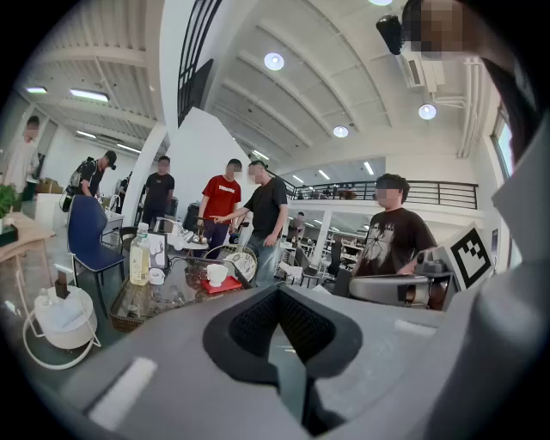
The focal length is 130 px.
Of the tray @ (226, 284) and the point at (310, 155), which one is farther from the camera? point at (310, 155)
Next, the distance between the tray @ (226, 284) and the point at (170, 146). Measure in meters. 3.716
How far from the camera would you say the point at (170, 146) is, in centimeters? 243.5
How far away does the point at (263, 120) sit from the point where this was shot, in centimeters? 506.1
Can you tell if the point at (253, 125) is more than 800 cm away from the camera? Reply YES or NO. NO
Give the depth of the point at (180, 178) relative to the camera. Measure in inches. 105.5
